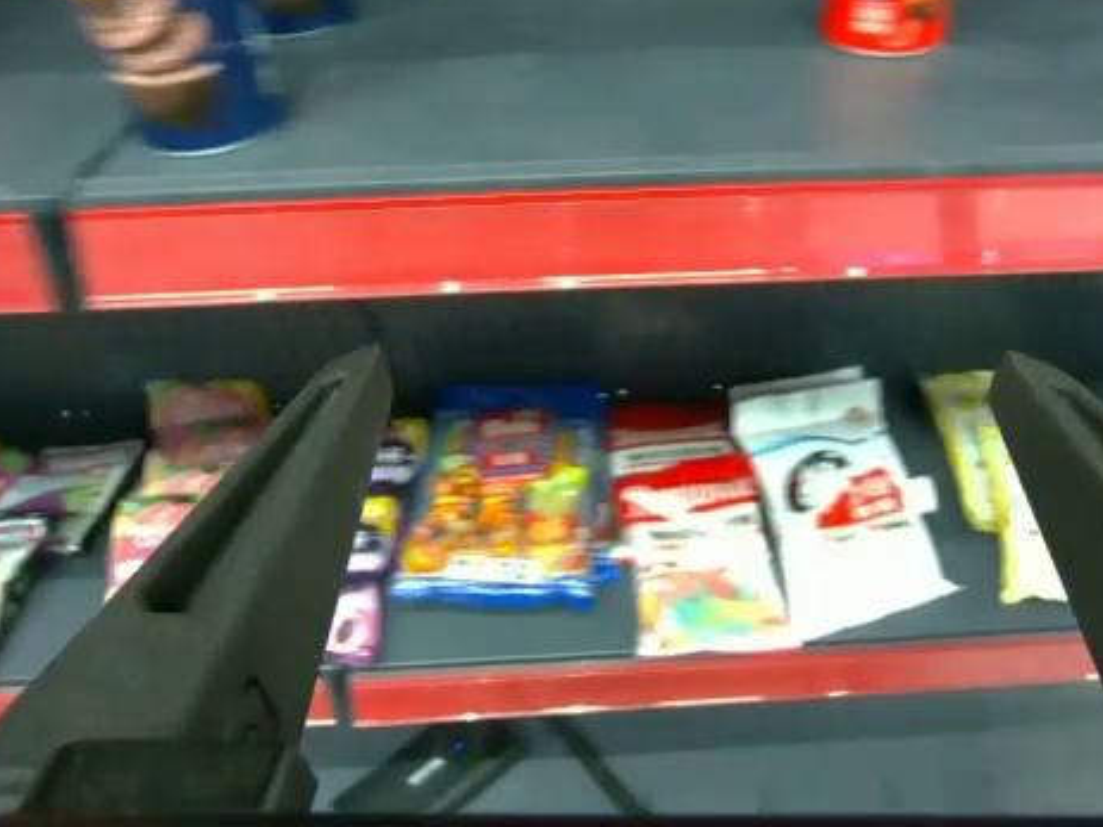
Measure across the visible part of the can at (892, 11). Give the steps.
Physical size ~ 6.7 cm
Opposite edges: (823, 11), (951, 11)
Size in pixels = 951 - 823 = 128 px
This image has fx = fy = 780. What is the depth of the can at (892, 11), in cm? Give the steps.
Distance from the camera = focal length * physical size / size in pixels = 780 * 6.7 / 128 = 40.8 cm
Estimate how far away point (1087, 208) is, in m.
0.328
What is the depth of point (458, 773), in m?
0.903
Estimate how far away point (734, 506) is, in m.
0.661
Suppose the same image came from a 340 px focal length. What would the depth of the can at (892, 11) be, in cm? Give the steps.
Distance from the camera = focal length * physical size / size in pixels = 340 * 6.7 / 128 = 17.8 cm
